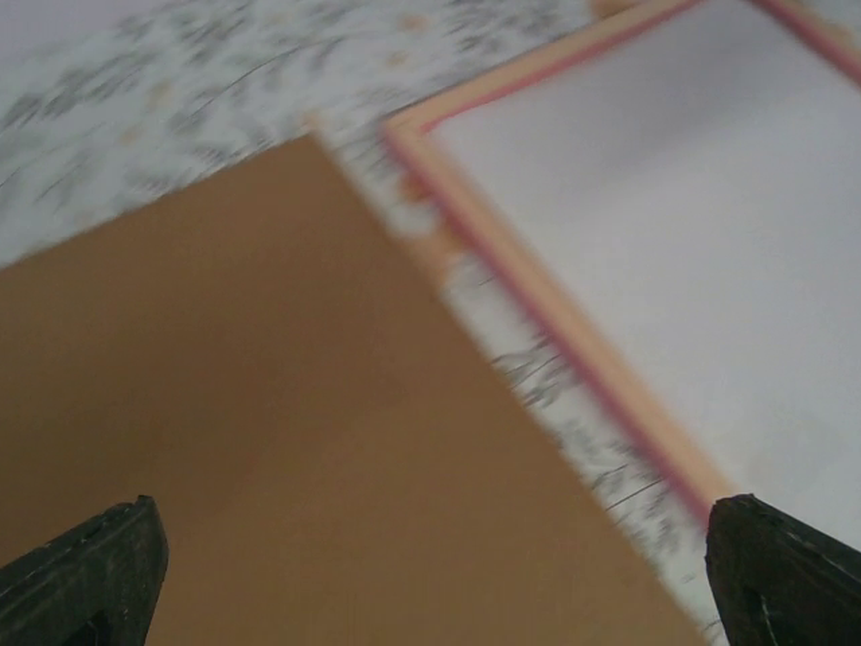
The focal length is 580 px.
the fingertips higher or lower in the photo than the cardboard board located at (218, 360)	Lower.
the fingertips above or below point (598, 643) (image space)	Above.
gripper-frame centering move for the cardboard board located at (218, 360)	Left: 4 inches, down: 3 inches.
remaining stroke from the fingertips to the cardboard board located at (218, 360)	7 inches.
